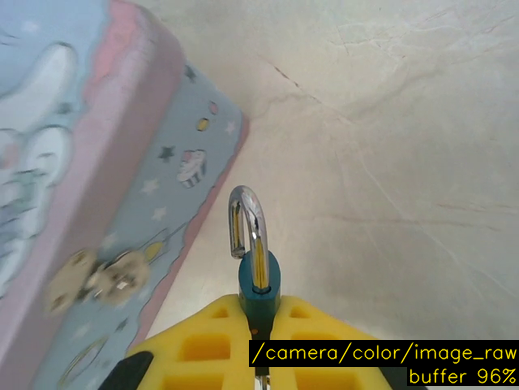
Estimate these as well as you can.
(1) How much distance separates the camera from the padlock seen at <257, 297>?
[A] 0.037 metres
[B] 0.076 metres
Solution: [B] 0.076 metres
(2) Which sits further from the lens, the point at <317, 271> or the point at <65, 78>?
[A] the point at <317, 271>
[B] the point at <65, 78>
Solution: [A] the point at <317, 271>
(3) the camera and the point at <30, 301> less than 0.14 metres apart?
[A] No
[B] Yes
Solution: [B] Yes
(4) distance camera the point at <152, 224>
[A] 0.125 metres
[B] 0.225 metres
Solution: [A] 0.125 metres
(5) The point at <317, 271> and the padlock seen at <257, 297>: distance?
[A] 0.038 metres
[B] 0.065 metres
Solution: [B] 0.065 metres
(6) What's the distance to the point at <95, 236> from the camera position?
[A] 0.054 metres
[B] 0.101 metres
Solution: [B] 0.101 metres
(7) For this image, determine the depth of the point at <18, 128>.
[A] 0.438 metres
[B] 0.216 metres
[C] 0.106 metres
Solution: [C] 0.106 metres
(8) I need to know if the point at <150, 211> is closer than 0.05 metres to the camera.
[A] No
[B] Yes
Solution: [A] No
